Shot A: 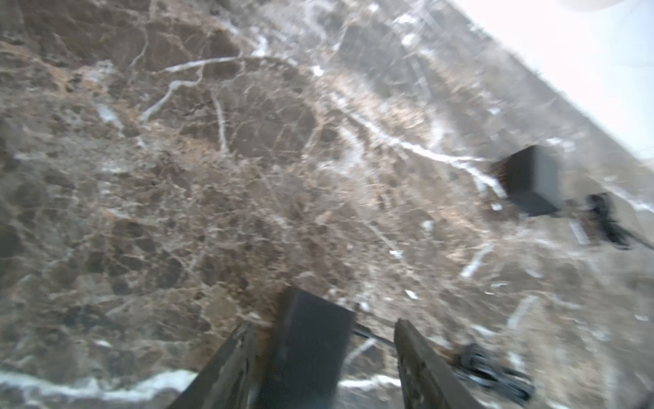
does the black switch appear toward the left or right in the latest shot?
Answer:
Right
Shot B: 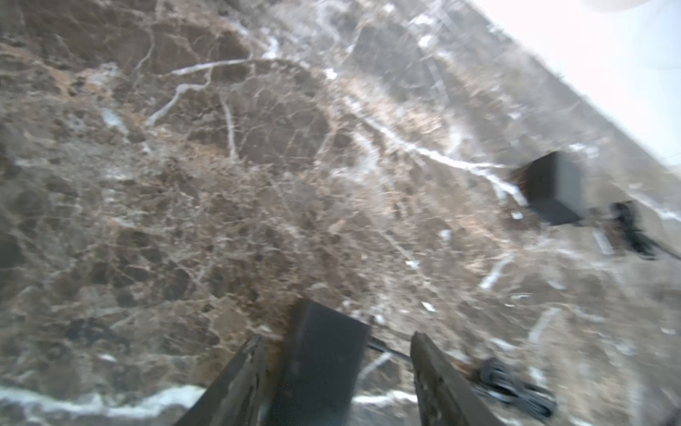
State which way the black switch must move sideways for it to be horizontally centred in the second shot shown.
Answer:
Left
